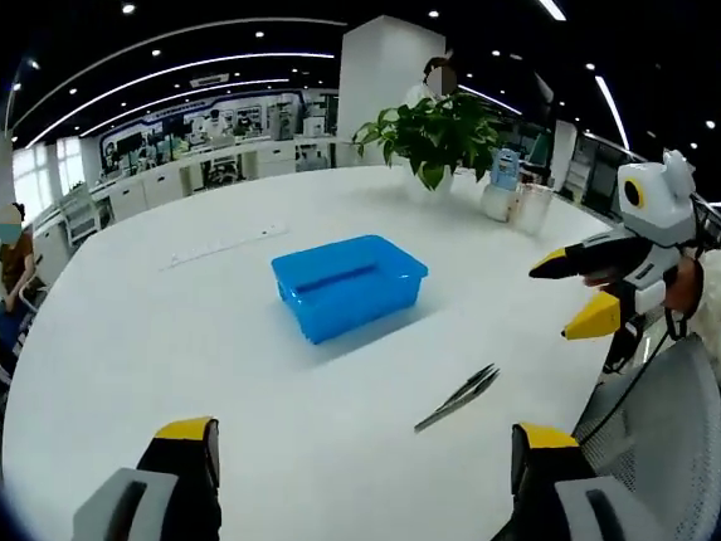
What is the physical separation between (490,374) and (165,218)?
88.4 centimetres

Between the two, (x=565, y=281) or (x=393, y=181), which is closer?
(x=565, y=281)

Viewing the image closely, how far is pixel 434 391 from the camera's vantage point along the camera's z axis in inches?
9.25

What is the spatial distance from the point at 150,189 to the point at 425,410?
2656mm

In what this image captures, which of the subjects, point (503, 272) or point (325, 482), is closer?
point (325, 482)

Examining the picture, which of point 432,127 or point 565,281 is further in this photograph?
point 432,127

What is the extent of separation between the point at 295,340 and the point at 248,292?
12.2cm

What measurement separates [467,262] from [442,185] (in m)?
0.326

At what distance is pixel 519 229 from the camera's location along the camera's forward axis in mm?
626

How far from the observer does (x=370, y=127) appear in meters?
0.666

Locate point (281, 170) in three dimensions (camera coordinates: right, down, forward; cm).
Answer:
(-78.3, -100.1, 242.3)

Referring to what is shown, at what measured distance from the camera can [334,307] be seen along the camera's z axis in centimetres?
26.9

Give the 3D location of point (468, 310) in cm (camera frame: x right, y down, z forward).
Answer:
(14.9, 5.3, 34.3)

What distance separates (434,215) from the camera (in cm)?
64.7

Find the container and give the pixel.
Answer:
(347, 284)

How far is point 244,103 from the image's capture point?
14.974 ft

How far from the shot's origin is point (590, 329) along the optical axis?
13.1 cm

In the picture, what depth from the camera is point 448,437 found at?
19.2 cm
